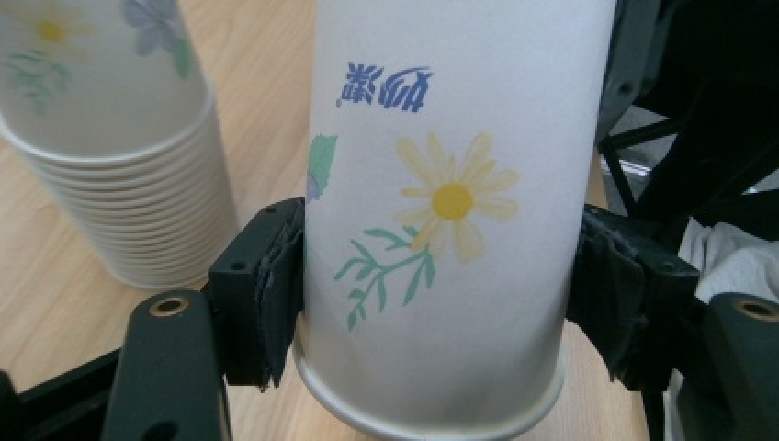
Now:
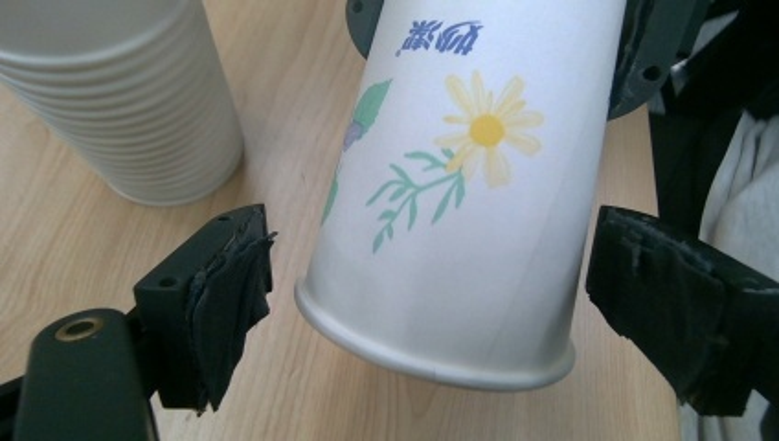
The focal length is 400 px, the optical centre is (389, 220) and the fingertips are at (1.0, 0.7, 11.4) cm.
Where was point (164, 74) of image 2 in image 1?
[177, 173]
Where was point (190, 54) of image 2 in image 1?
[201, 157]
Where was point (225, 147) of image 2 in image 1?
[222, 236]
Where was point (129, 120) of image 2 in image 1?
[139, 210]
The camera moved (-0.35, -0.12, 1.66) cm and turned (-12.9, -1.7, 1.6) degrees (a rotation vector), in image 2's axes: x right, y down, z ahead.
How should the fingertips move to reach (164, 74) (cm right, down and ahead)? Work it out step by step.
Same point in image 1: (177, 173)
Lens distortion: small
Without the rotation = (177, 173) rotated by (12.9, 1.7, -1.6) degrees = (179, 85)
Shift in x = 179 - 164 = 15 px
Pixels from centre = 179 - 389 = -210 px
Depth = (focal length * move right - pixels from centre * move ahead) / shift = (400 * (-0.35) - (-210) * 1.66) / 15 = (-140 - (-348.6)) / 15 = 208.6 / 15 = 13.9 cm
Right of the camera = (x - centre x) * depth / focal length = (164 - 389) * 13.9 / 400 = -7.8 cm
Down from the camera = (y - centre y) * depth / focal length = (74 - 220) * 13.9 / 400 = -5.1 cm
From the fingertips = (right, down, depth) - fingertips = (-7.8, -5.1, 13.9) - (1.0, 0.7, 11.4) = (-8.8, -5.8, 2.5) cm
Would closing now pinch that exact spot? no
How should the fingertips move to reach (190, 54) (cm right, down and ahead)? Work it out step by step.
Same point in image 1: (201, 157)
Lens distortion: small, but there's too little parallax to triangulate reliably
Estimated depth ~ 14.3 cm
Right of the camera = (x - centre x) * depth / focal length = (190 - 389) * 14.3 / 400 = -7.1 cm
Down from the camera = (y - centre y) * depth / focal length = (54 - 220) * 14.3 / 400 = -5.9 cm
From the fingertips = (right, down, depth) - fingertips = (-7.1, -5.9, 14.3) - (1.0, 0.7, 11.4) = (-8.1, -6.6, 2.9) cm
Would closing now pinch that exact spot? no
